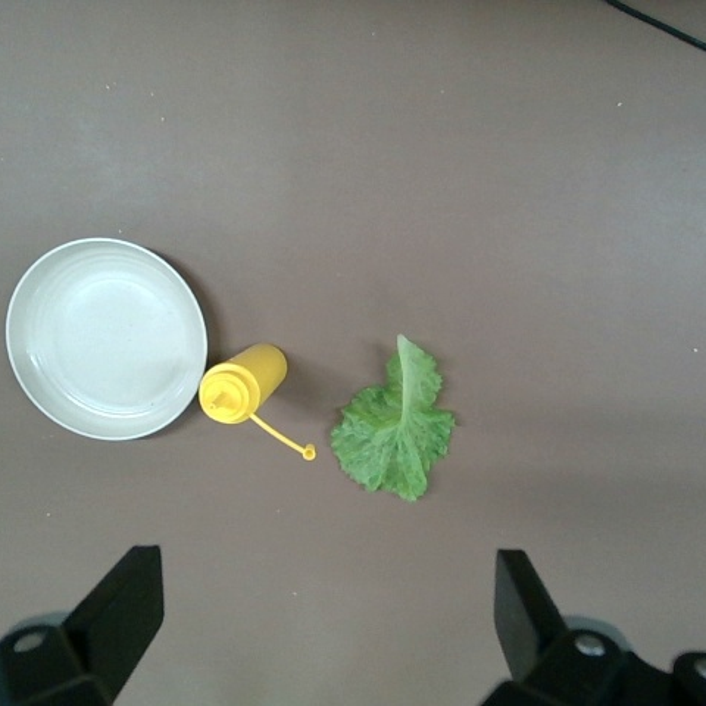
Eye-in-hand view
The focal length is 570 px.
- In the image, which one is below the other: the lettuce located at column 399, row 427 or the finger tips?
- The finger tips.
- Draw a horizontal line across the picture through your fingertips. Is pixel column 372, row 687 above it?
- No.
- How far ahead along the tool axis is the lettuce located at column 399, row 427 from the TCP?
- Approx. 390 millimeters.
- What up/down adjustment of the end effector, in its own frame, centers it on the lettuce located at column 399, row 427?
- 56 millimeters down.
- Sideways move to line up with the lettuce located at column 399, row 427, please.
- 42 millimeters right.
